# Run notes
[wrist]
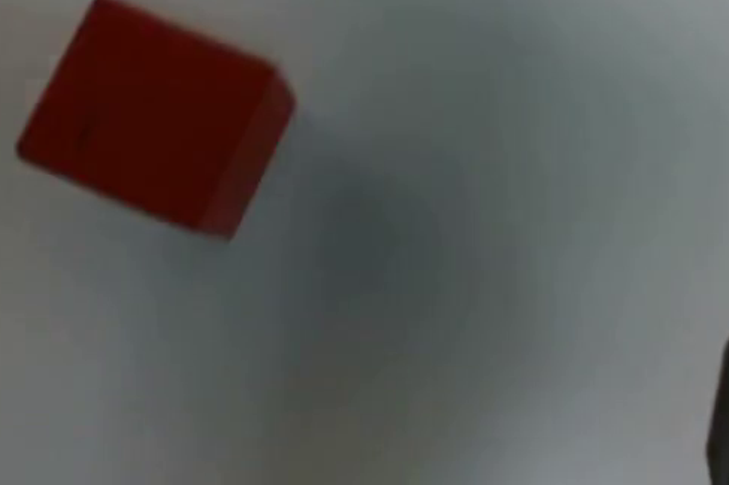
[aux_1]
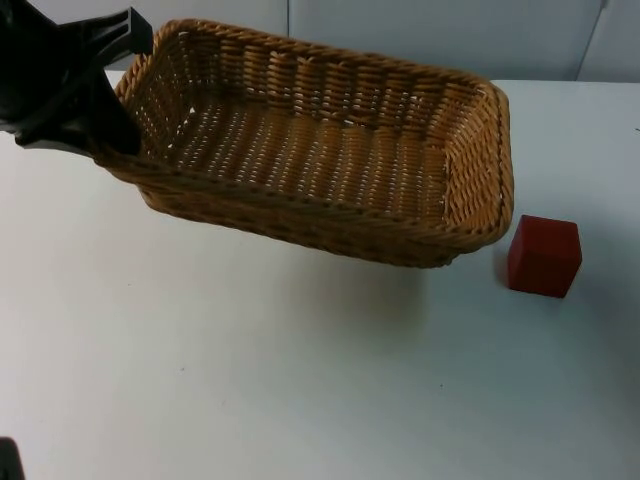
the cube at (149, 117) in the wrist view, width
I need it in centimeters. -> 6.5 cm
